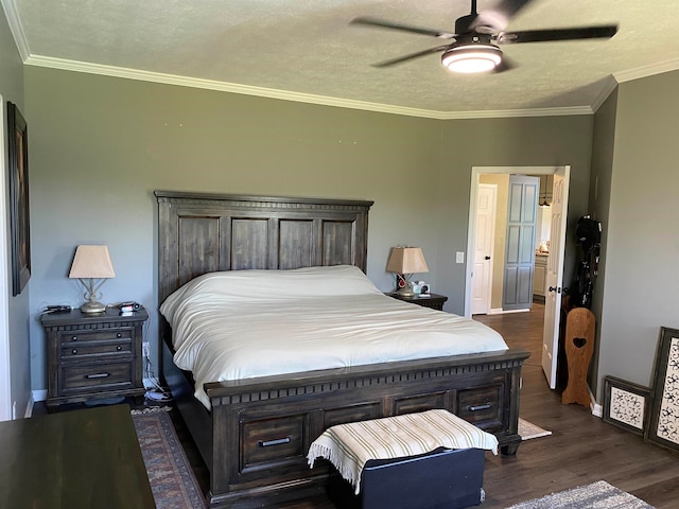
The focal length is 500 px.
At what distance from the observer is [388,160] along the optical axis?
202 inches

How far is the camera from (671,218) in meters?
3.46

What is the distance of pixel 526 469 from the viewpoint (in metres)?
3.04

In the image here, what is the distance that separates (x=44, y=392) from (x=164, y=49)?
2736 mm

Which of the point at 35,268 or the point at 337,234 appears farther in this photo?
the point at 337,234

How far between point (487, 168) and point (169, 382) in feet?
12.0

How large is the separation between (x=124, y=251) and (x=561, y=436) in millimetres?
3643

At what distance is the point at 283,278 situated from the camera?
4.20m

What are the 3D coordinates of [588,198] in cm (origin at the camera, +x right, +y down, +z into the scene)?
(238, -53, 477)

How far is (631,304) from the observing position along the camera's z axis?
3.71 metres

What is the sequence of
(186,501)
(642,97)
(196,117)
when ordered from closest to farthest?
(186,501) < (642,97) < (196,117)

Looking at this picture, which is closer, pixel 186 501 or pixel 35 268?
pixel 186 501

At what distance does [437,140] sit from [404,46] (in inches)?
84.6

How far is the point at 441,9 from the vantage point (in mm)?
2670

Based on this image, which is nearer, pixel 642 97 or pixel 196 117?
pixel 642 97

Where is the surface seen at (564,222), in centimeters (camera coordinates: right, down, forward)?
(200, -29, 443)

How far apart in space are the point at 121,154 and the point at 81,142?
0.30m

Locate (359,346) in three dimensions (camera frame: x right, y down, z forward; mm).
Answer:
(110, 515, 2805)

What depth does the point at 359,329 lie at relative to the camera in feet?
10.1

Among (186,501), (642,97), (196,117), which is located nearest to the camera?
(186,501)

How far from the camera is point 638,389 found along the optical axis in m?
3.58

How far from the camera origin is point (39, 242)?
12.6 feet

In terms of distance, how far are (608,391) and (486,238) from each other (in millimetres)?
4667
